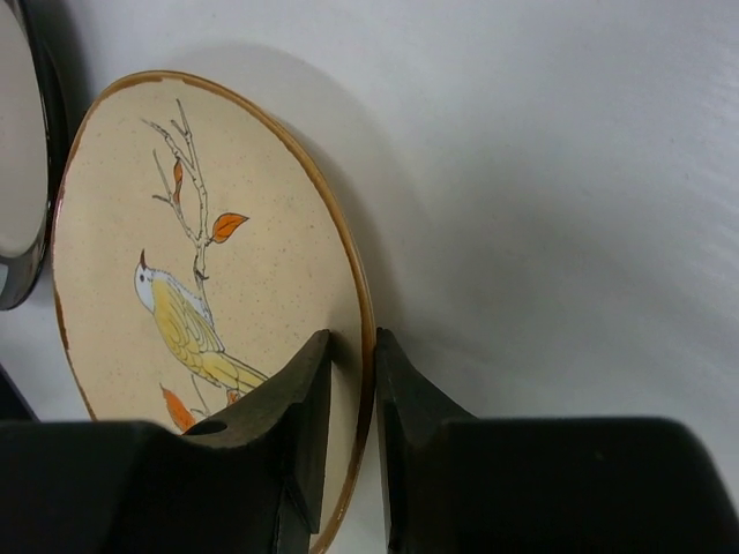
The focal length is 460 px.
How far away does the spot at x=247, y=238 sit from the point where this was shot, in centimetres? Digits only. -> 17.0
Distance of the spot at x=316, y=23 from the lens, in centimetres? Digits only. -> 15.2
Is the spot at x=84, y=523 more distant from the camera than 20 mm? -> yes
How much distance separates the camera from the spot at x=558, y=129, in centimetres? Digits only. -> 11.8
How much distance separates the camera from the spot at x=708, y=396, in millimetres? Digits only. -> 110
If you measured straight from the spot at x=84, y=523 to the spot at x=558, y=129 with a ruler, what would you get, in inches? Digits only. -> 4.9
